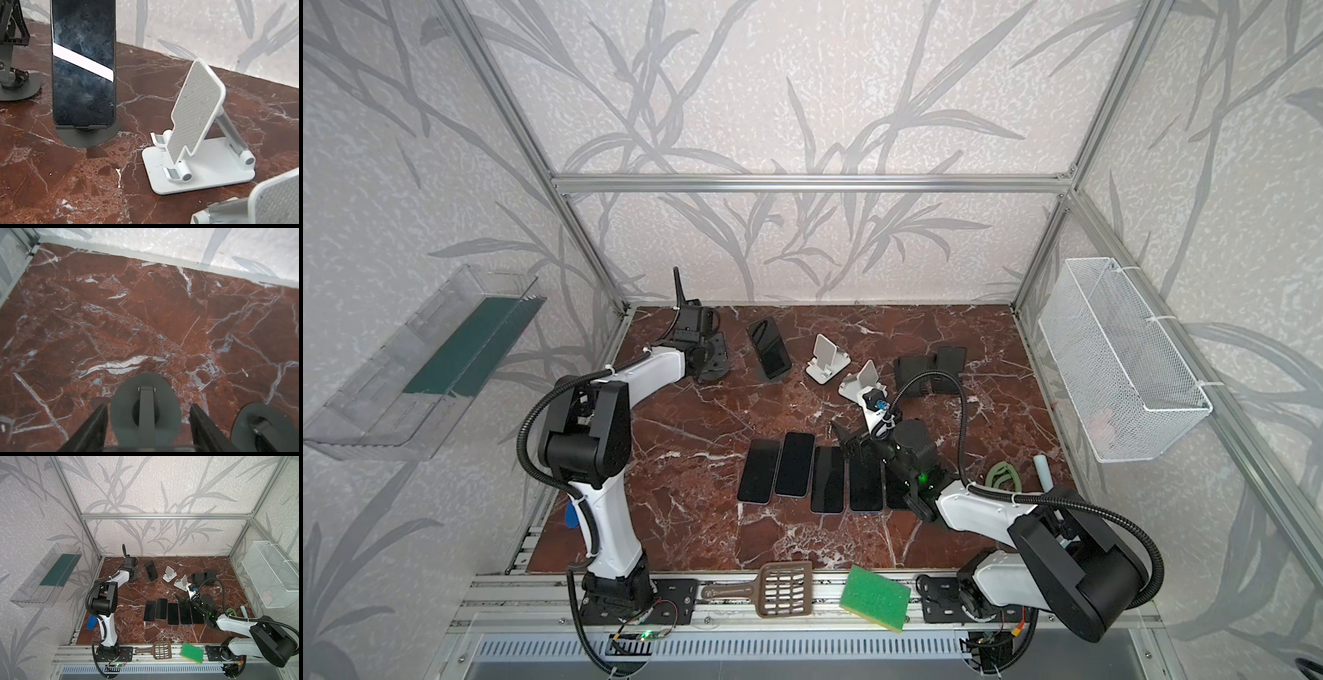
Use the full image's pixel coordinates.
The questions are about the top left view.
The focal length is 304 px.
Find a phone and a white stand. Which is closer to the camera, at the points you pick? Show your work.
Phone: at (84, 61), depth: about 33.6 cm
White stand: at (198, 131), depth: about 27.1 cm
Comparison: 27.1 < 33.6
Answer: white stand
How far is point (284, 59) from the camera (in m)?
0.474
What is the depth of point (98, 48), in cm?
33.5
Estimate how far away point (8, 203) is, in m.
0.311
